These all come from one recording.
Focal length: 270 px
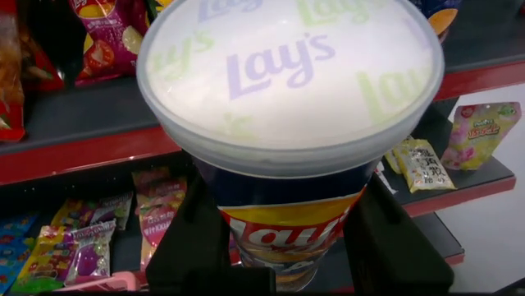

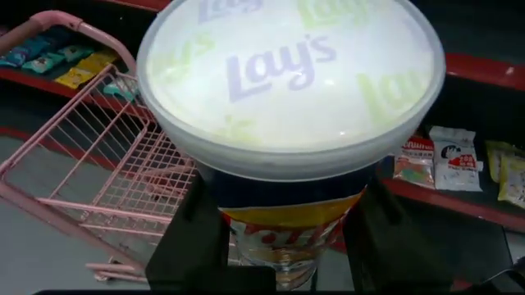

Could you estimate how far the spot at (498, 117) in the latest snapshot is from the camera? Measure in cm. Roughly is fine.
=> Approx. 89 cm
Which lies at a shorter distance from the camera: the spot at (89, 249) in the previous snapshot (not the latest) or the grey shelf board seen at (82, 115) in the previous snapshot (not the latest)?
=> The grey shelf board seen at (82, 115) in the previous snapshot (not the latest)
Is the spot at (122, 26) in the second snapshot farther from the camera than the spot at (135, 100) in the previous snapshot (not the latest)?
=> Yes
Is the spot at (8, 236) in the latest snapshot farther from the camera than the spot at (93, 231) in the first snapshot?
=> Yes
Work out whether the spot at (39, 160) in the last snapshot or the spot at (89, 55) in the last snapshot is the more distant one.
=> The spot at (39, 160) in the last snapshot
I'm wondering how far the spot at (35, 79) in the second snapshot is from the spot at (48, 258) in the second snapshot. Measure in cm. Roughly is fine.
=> Approx. 73 cm
